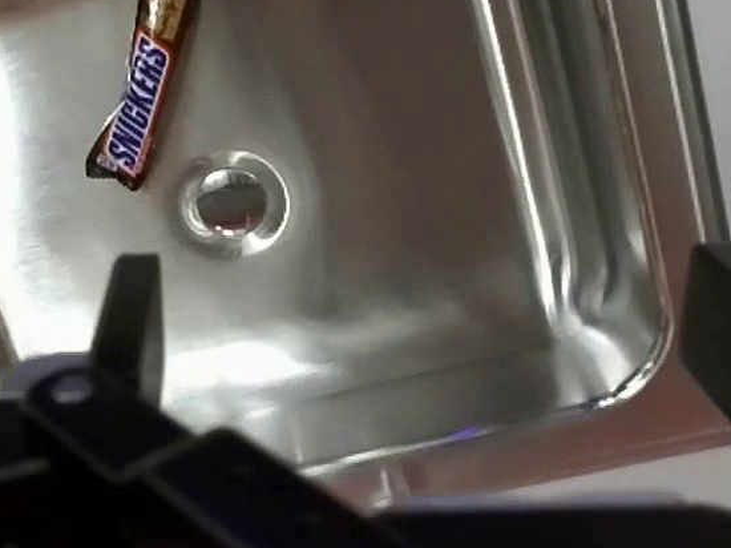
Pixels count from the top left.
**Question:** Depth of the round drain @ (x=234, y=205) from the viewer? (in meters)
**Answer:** 0.59

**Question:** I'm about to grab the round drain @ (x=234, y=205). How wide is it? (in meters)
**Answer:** 0.06

